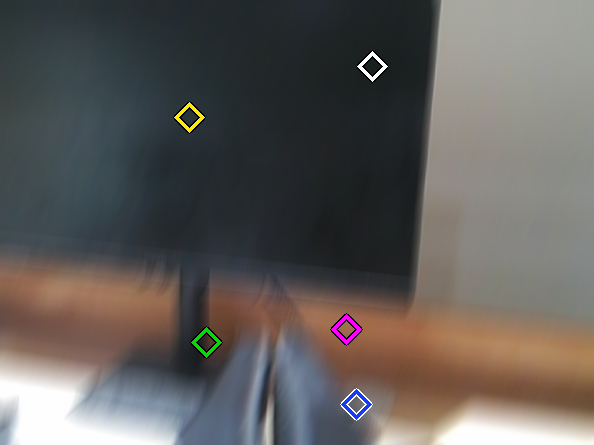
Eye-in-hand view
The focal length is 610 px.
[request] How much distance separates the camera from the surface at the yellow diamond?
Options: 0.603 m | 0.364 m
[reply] 0.603 m
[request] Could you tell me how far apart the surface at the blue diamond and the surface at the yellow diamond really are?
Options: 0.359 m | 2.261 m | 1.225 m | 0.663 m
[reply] 0.359 m
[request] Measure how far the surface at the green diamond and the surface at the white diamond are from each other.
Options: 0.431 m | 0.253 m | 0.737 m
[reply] 0.431 m
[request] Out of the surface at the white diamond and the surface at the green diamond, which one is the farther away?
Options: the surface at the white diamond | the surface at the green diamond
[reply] the surface at the green diamond
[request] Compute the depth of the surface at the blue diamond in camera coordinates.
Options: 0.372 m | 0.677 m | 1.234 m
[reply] 0.677 m
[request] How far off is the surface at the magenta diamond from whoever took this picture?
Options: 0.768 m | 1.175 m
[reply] 0.768 m
